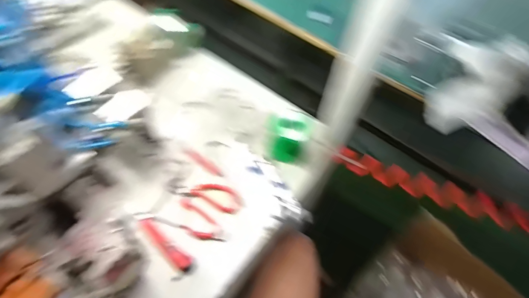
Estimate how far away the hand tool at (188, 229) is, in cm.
54.6
